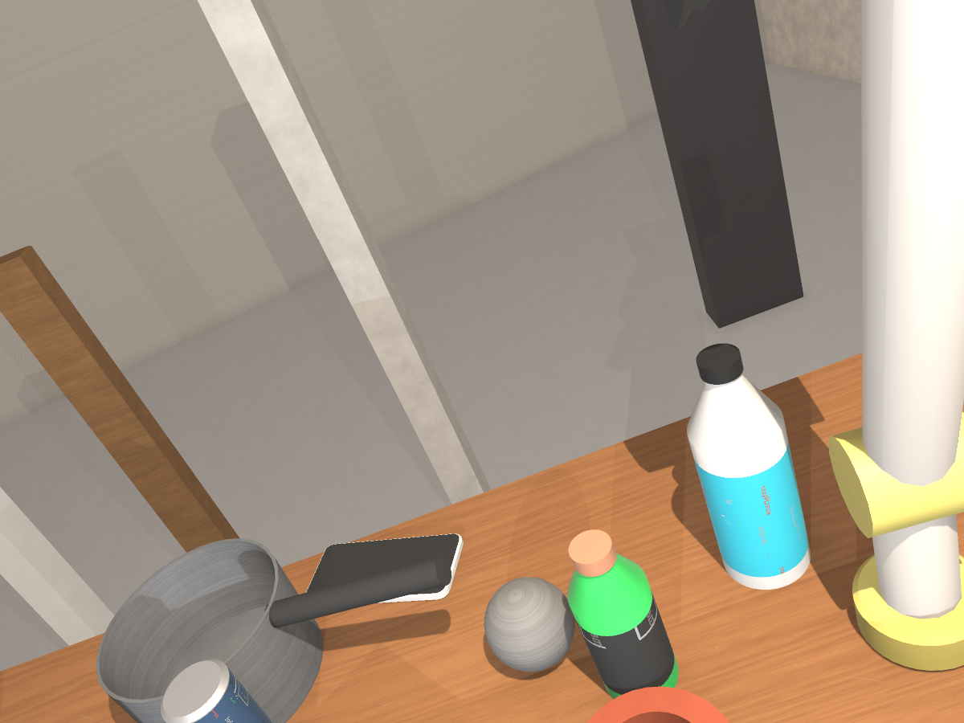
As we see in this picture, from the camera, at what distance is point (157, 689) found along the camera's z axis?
2.595 ft

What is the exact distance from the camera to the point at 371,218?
3.892m

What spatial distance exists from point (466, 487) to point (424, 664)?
137.7 cm

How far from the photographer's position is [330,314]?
3566 mm

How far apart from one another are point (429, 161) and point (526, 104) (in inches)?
20.38

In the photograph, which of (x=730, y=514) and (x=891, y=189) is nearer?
(x=891, y=189)

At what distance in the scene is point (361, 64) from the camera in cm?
358.6

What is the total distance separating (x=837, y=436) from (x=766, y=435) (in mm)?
65

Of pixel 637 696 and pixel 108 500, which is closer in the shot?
pixel 637 696

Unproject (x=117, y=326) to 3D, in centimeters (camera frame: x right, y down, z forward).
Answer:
(-161.0, -15.4, 375.7)

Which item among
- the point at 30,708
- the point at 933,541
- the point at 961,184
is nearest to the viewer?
the point at 961,184

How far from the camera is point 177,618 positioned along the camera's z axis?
818 millimetres

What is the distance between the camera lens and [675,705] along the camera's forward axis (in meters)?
0.590

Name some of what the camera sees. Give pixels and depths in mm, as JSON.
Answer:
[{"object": "pot", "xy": [223, 614], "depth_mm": 844}]

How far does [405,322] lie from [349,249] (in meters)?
0.222

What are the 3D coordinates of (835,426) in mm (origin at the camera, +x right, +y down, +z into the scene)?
(325, 60, 783)

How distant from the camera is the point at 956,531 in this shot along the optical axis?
534 mm

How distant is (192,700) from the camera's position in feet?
1.957
